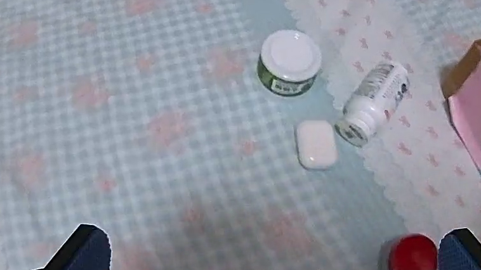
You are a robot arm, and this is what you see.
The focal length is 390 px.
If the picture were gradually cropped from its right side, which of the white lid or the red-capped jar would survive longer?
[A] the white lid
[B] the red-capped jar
A
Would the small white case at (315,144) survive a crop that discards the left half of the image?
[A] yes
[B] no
A
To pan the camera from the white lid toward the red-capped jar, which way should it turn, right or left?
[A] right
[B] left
A
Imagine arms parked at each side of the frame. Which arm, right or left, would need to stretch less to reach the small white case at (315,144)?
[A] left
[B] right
B
